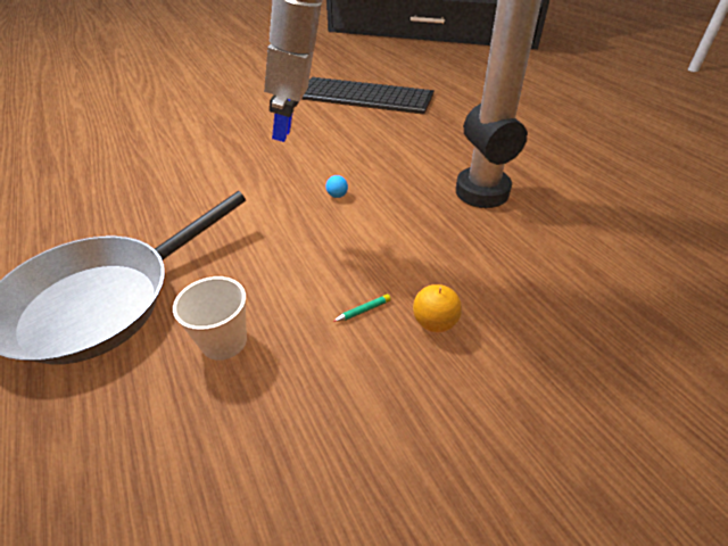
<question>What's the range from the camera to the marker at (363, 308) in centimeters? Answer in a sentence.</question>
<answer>Along the camera's viewing axis, the marker at (363, 308) is 65.5 centimetres out.</answer>
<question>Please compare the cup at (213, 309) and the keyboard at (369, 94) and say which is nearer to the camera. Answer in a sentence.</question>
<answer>Of the cup at (213, 309) and the keyboard at (369, 94), the camera is closer to the cup.</answer>
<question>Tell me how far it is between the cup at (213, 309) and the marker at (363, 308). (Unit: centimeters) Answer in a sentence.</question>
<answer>The distance of the cup at (213, 309) from the marker at (363, 308) is about 21.1 centimetres.</answer>
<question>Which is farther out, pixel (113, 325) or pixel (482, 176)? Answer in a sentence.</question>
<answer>For pixel (113, 325) versus pixel (482, 176), the deeper object is pixel (482, 176).</answer>
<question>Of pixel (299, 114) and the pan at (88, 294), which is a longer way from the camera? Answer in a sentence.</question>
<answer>Between the pan at (88, 294) and pixel (299, 114), the one that lies farther from the camera is pixel (299, 114).</answer>
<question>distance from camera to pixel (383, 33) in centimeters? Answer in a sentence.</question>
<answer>From where the picture was taken, pixel (383, 33) is about 159.4 centimetres away.</answer>
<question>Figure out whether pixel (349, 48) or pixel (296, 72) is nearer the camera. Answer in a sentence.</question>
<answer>Out of pixel (296, 72) and pixel (349, 48), closest to the camera is pixel (296, 72).</answer>
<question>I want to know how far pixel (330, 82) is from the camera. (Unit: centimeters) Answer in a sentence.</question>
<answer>In this image, the depth of pixel (330, 82) is roughly 125.6 centimetres.</answer>
